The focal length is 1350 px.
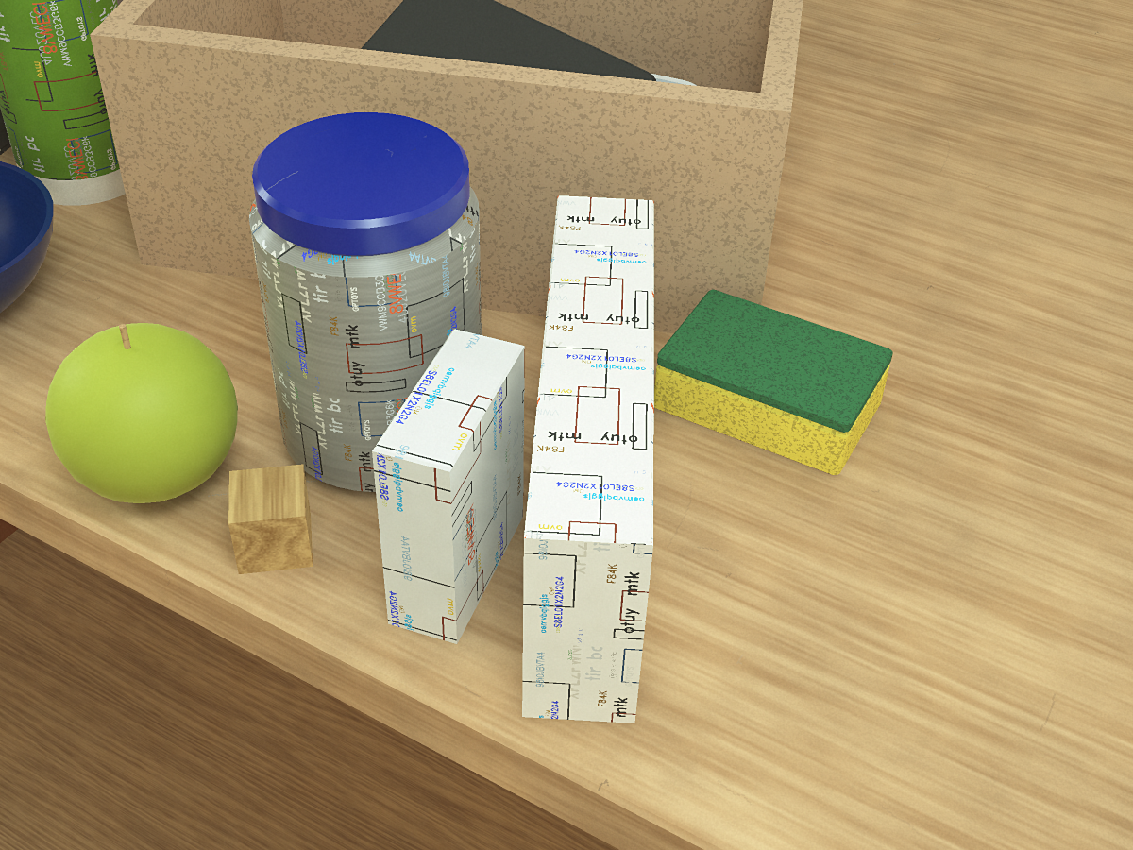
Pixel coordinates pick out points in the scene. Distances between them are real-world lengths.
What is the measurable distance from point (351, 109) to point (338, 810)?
0.717 metres

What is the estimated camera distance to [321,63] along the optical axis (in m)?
0.569

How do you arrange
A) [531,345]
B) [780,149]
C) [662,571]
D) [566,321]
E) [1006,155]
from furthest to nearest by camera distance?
[1006,155]
[531,345]
[780,149]
[662,571]
[566,321]

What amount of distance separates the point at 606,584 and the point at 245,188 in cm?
30.0

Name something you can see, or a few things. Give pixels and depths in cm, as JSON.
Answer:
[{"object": "sponge", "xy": [771, 380], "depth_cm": 55.9}, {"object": "block", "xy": [270, 518], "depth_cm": 49.7}]

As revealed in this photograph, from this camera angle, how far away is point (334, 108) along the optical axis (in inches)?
22.92

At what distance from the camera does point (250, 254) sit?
64.4cm

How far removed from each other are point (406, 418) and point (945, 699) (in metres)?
0.215

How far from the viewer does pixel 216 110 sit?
0.593 metres

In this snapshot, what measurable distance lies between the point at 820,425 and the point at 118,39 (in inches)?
13.36

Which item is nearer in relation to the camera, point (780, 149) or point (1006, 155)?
point (780, 149)

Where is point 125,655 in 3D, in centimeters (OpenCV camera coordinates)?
(-40.4, 21.1, 123.7)

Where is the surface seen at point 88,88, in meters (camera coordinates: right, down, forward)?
(-0.234, -0.164, 0.659)

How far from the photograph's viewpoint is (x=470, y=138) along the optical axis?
1.904 feet

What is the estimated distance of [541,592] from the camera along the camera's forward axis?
0.423m

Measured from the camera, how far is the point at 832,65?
0.834m

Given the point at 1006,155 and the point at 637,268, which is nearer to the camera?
the point at 637,268

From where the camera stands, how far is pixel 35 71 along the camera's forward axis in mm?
645
